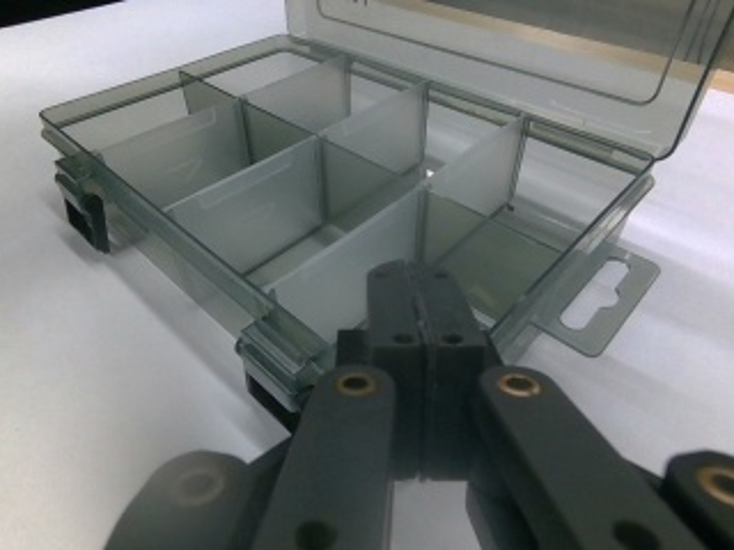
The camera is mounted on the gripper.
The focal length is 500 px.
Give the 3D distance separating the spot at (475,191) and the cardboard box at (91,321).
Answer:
I'd need a view that shows the cardboard box, and this one doesn't.
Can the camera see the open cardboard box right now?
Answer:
no
